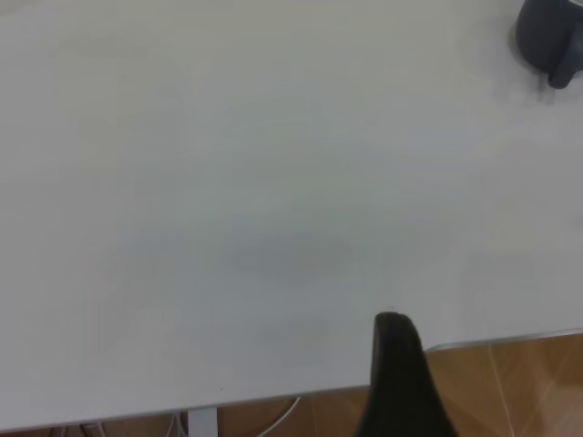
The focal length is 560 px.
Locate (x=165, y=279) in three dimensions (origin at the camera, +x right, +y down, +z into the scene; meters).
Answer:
(-0.112, 0.047, 0.475)

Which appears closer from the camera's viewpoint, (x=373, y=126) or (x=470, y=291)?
(x=470, y=291)

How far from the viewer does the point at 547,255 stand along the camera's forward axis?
1.549ft

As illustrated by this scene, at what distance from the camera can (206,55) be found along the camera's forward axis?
0.58 metres

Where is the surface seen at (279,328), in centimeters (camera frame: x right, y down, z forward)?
(-1.5, 8.4, 45.3)

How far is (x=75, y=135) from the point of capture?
1.784 feet

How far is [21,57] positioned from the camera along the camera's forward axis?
0.59m

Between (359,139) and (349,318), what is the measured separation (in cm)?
17.6

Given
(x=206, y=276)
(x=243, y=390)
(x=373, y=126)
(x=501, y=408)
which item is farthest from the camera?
(x=501, y=408)

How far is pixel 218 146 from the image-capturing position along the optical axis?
533 millimetres

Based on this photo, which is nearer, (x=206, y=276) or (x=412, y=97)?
(x=206, y=276)

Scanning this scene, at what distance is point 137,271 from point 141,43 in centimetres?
25.9

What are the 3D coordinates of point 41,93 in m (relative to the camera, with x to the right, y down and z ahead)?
(-0.258, -0.133, 0.567)

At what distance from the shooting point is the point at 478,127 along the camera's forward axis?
0.53 metres

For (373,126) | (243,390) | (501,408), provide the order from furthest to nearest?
(501,408) → (373,126) → (243,390)

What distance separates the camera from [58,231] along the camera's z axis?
0.50m

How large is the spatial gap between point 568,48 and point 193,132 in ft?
1.12

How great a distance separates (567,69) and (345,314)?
0.959ft

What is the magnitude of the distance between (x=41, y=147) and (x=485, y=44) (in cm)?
45.1

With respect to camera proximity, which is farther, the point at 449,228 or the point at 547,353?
the point at 547,353

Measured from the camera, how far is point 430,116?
538 millimetres

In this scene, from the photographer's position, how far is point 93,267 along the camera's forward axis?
19.03 inches

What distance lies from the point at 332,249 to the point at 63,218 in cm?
24.4
